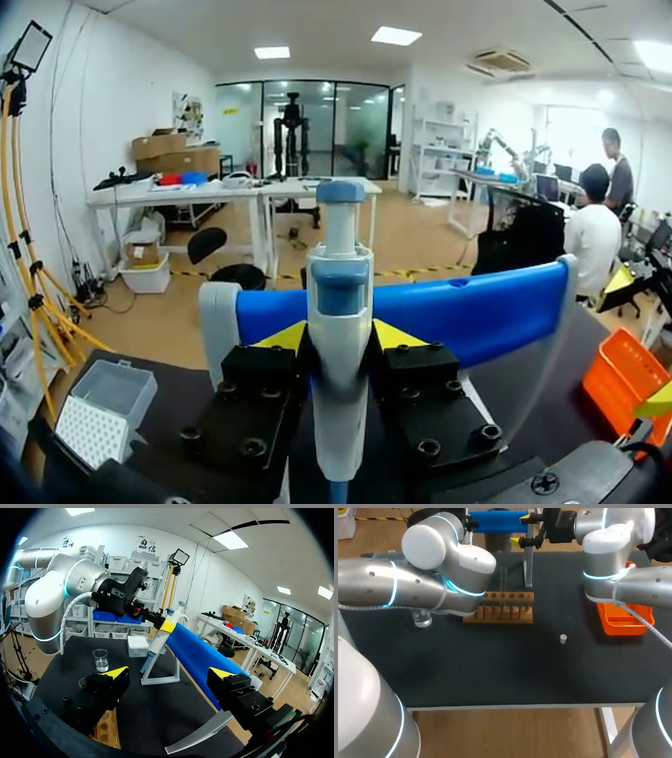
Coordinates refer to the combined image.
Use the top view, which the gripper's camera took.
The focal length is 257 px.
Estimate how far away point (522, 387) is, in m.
0.287
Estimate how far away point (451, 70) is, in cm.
384.2
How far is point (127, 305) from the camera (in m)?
1.377
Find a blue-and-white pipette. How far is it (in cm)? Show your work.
Pixel: (338, 325)
Edge pixels: (309, 341), (369, 341)
Apparent size = 369 - 309 = 60 px
Real size ≈ 2.3 cm
Distance from the camera = focal length · real size / apparent size = 257 · 2.3 / 60 = 9.9 cm
